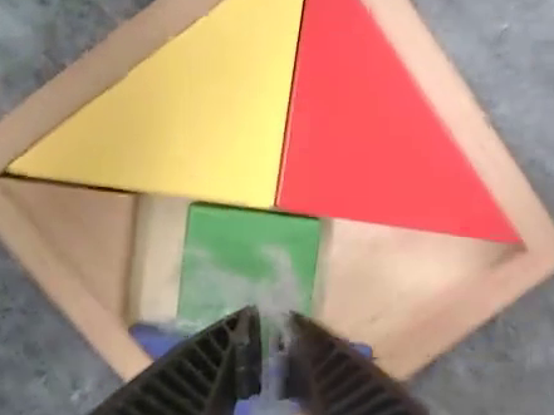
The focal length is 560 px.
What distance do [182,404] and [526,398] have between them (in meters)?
0.118

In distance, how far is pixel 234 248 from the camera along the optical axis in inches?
6.00

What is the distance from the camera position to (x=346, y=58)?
15.0cm

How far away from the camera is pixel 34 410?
164 mm

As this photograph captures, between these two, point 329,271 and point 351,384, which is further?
point 329,271

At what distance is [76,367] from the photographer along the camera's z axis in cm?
16.3

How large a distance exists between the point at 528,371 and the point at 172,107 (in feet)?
0.421

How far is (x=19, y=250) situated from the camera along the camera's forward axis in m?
0.151

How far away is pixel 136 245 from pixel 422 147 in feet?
0.268

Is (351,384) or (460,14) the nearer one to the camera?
(351,384)

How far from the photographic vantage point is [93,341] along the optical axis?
154 mm

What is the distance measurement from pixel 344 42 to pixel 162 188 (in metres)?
0.061

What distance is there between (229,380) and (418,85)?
91 millimetres

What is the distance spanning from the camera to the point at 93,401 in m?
0.164

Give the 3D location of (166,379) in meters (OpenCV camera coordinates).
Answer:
(-0.020, 0.032, 0.104)

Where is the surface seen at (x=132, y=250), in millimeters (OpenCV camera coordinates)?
(-39, 11, 153)

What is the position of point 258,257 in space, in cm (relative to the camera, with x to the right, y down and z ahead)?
(-0.5, 1.4, 15.3)

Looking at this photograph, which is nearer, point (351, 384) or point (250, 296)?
point (351, 384)

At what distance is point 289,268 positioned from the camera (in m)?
0.154

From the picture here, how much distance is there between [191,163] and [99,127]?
0.081ft

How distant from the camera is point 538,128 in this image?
16.0 cm
